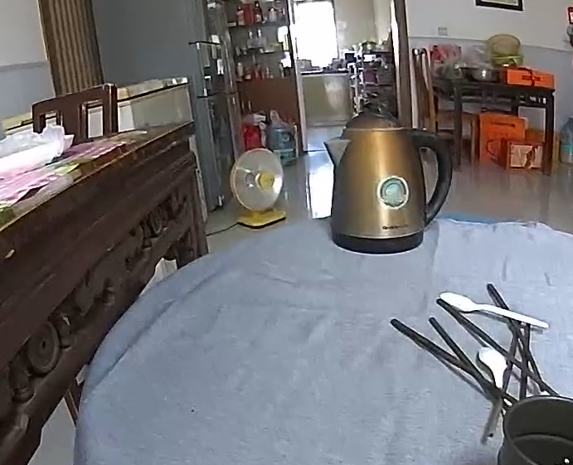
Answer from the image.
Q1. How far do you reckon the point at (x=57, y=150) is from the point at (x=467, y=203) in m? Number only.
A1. 2.75

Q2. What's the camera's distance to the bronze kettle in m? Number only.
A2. 0.77

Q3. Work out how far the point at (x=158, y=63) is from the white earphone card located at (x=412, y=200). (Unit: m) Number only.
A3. Not in this picture.

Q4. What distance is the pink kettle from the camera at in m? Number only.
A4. Not in this picture.

